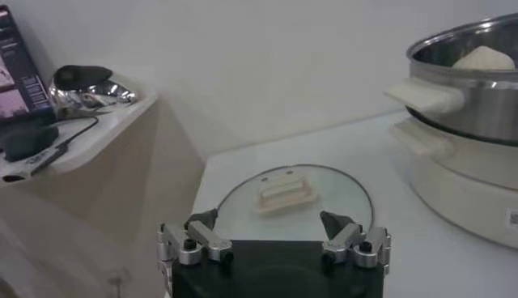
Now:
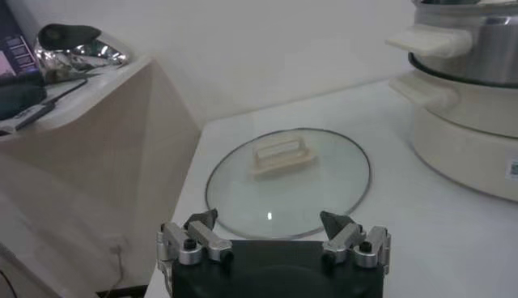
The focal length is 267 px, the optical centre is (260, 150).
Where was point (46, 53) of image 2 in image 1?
[59, 91]
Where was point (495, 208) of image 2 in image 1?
[498, 255]
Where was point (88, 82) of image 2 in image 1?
[99, 121]
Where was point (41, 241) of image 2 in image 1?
[39, 272]
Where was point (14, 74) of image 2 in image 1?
[27, 111]
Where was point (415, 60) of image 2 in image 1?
[413, 109]
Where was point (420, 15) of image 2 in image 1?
[415, 70]
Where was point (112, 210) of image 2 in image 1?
[114, 240]
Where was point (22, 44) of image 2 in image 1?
[37, 83]
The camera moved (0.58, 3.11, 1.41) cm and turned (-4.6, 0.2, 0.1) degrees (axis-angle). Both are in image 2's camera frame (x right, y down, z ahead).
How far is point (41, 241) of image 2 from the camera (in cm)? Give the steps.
Match in image 1: (39, 272)
Lens distortion: small
Corrected for the turn = (39, 272) rotated by (4.6, -0.2, -0.1) degrees = (45, 248)
Parallax in y = 248 − 241 = 7 px, too small to triangulate
Estimated depth ≈ 99.6 cm
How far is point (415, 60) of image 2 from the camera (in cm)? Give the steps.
Match in image 1: (413, 109)
Lens distortion: small
Corrected for the turn = (413, 109) rotated by (4.6, -0.2, -0.1) degrees = (414, 87)
Parallax in y = 87 − 60 = 27 px
Pixels from centre = 87 − 150 = -63 px
Depth = (focal length × move down − pixels from centre × move ahead) ÷ parallax = (267 × 3.11 − (-63) × 1.41) ÷ 27 = (830.37 − (-88.83)) ÷ 27 = 919.2 ÷ 27 = 34.0 cm
